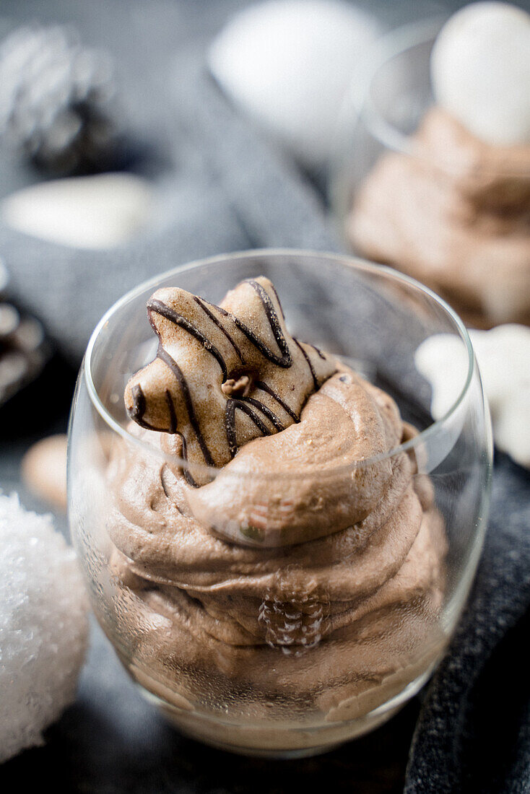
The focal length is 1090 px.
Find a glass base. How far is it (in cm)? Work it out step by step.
Location: (277, 730)
Opposite edges: (180, 730), (422, 685)
Apparent span = sqrt((422 - 180)**2 + (730 - 685)**2) = 246 px
Real span ~ 5.1 cm
Distance = focal length * real span / apparent span = 1090 * 5.1 / 246 = 22.6 cm
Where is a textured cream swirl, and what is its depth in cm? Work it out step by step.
Location: (284, 556)
Opposite edges: (129, 605), (435, 510)
Apparent span = sqrt((435 - 129)**2 + (605 - 510)**2) = 320 px
Real span ~ 6.0 cm
Distance = focal length * real span / apparent span = 1090 * 6.0 / 320 = 20.4 cm
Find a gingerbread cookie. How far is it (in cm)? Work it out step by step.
Location: (223, 373)
Opposite edges: (141, 426), (287, 330)
Apparent span = sqrt((287 - 141)**2 + (426 - 330)**2) = 175 px
Real span ~ 3.4 cm
Distance = focal length * real span / apparent span = 1090 * 3.4 / 175 = 21.2 cm
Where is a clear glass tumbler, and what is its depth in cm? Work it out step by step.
Location: (279, 592)
Opposite edges: (231, 746), (350, 258)
Apparent span = sqrt((350 - 231)**2 + (746 - 258)**2) = 502 px
Real span ~ 9.8 cm
Distance = focal length * real span / apparent span = 1090 * 9.8 / 502 = 21.3 cm
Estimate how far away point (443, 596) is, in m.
0.221
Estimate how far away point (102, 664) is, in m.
0.261
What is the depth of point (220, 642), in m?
0.205
